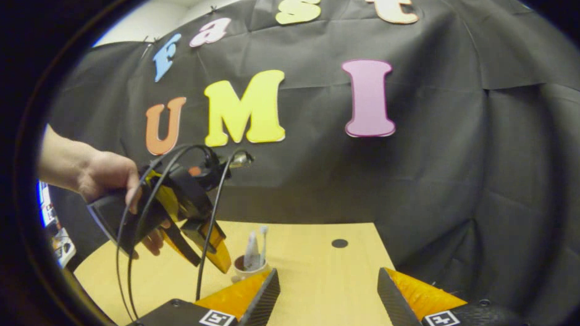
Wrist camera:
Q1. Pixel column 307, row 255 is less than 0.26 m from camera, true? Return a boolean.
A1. false

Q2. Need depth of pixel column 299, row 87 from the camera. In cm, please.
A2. about 66.9 cm

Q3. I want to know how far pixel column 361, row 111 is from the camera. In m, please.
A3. about 0.600 m

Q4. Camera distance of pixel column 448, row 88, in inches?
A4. about 19.5 in

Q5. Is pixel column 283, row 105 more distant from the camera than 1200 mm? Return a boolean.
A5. false

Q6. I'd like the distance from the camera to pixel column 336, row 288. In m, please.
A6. about 0.346 m

